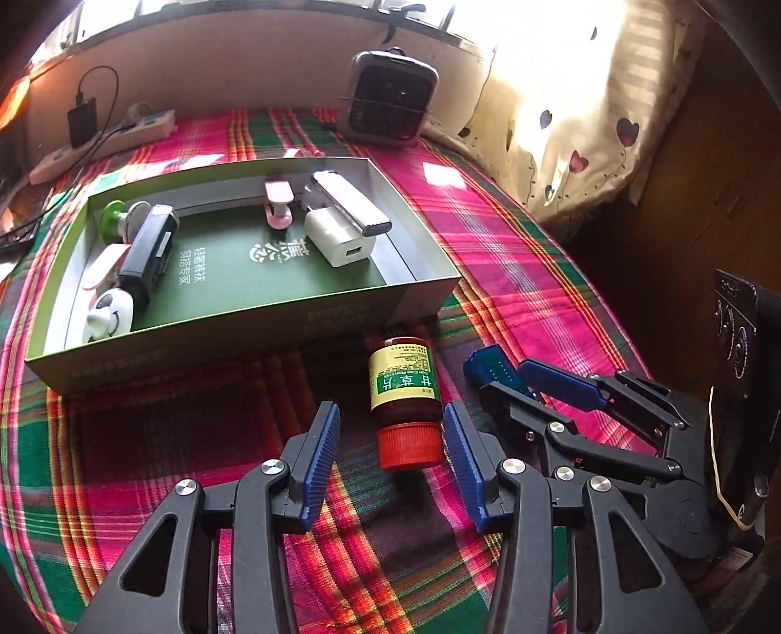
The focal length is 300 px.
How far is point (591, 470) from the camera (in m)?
0.092
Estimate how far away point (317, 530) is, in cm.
10.3
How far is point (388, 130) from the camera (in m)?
0.333
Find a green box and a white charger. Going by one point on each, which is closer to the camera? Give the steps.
Green box: at (215, 326), depth: about 11.1 cm
White charger: at (337, 238), depth: about 17.6 cm
Comparison: 11.1 < 17.6
Closer to the camera: green box
